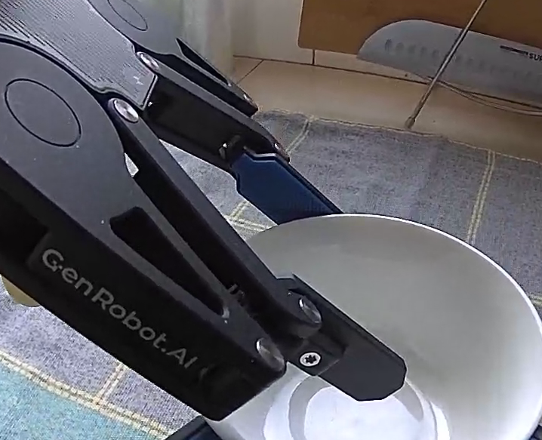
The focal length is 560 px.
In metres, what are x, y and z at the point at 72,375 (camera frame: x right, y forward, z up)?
(-0.111, 0.287, -0.081)

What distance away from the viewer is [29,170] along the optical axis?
8.5 cm

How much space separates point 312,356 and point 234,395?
36 millimetres

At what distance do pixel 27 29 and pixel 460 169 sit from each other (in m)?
0.368

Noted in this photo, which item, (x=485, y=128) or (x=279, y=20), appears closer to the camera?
(x=485, y=128)

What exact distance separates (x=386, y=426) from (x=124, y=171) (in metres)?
0.119

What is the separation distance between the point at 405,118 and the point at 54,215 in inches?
17.54

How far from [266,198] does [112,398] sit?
151 millimetres

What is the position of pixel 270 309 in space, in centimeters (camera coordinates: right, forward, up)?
(0.0, 12.0, -1.9)

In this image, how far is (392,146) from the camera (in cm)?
44.8

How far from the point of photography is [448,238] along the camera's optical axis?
0.178 m

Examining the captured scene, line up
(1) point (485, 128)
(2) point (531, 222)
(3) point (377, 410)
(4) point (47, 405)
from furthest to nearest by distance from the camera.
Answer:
(1) point (485, 128), (2) point (531, 222), (4) point (47, 405), (3) point (377, 410)

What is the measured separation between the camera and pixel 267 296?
0.119 meters

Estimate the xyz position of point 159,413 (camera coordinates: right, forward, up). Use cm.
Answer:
(-5.8, 26.7, -9.4)

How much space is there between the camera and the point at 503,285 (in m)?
0.163

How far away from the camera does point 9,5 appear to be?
0.112m

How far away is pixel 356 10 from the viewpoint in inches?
18.12

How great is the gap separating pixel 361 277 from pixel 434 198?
22.2 cm

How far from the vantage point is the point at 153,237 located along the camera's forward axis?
0.101 m

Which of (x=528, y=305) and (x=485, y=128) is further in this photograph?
(x=485, y=128)

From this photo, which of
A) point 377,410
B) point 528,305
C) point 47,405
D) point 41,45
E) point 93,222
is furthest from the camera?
point 47,405

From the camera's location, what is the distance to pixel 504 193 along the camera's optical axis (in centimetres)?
39.7

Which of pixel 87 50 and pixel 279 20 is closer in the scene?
pixel 87 50
